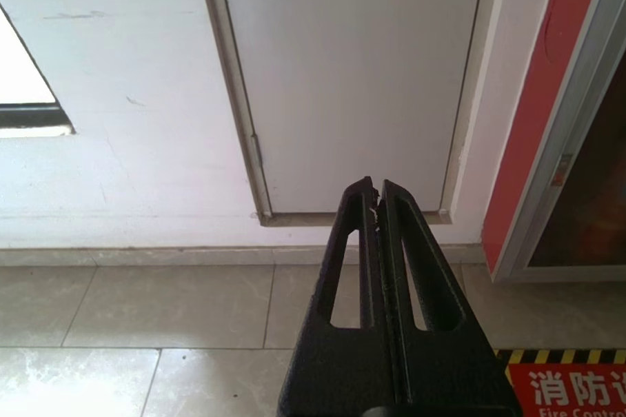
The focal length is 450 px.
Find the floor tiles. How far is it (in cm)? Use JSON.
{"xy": [101, 305], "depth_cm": 139.2}
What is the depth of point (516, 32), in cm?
90.5
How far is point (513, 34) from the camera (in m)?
0.908
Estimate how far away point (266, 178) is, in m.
1.256
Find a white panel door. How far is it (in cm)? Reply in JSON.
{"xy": [349, 85], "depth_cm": 103.5}
